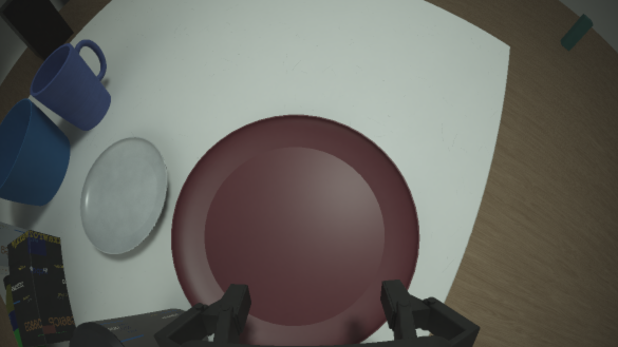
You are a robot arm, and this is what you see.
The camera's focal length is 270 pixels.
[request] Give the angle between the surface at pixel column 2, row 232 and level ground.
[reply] 90 degrees
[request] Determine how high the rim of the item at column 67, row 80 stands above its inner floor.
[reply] 10.4 cm
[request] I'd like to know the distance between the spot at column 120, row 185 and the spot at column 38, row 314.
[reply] 18.4 cm
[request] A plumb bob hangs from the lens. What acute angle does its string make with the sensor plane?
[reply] 69 degrees
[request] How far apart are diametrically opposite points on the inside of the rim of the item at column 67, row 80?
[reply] 7.0 cm
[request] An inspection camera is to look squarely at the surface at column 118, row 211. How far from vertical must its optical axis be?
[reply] 0 degrees
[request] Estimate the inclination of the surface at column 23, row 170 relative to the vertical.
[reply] 3 degrees
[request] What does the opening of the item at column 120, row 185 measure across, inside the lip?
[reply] 13.1 cm
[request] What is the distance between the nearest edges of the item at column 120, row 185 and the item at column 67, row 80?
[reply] 6.9 cm
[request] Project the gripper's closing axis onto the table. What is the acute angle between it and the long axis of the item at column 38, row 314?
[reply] 71 degrees
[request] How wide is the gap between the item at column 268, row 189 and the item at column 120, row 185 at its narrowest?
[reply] 1.7 cm
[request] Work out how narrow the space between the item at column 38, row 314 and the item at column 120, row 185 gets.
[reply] 6.5 cm
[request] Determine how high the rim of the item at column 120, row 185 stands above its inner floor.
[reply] 1.3 cm
